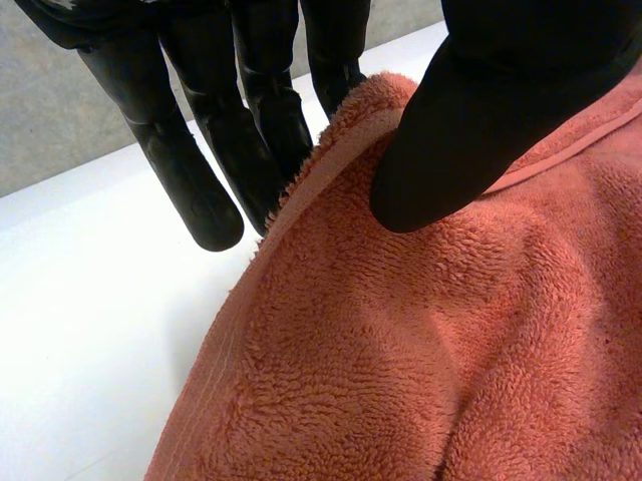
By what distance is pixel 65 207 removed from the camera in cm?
45.7

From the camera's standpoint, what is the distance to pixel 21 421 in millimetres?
233

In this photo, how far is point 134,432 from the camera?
21.7 cm

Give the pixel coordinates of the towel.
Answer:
[401, 351]

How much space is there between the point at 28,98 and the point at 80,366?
0.462 metres

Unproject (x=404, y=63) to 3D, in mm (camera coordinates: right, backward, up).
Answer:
(131, -619, 285)

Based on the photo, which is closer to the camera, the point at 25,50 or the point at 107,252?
the point at 107,252

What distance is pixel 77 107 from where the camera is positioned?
0.563 m

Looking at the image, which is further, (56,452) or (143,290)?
(143,290)

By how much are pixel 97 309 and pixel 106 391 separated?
7.8 centimetres

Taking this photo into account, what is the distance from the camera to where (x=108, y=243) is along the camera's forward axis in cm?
36.3

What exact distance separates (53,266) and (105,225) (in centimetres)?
6.0

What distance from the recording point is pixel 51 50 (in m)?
0.522

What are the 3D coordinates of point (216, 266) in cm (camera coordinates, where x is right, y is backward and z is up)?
(-8.3, -30.9, -1.7)

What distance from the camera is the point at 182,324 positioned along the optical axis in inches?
10.61

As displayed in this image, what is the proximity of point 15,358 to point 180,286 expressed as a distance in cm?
12.0

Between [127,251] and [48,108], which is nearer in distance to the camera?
[127,251]

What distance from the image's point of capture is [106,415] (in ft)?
0.746
